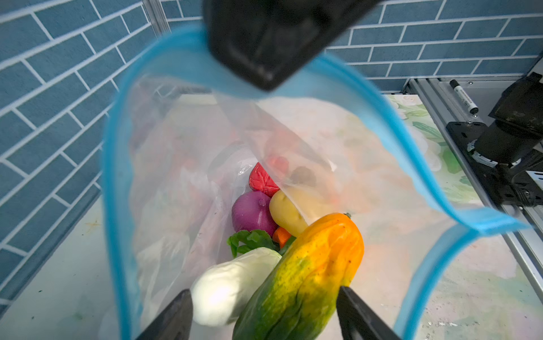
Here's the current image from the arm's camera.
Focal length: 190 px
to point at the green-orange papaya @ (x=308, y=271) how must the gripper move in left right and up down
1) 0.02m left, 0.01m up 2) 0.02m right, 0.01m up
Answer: 2
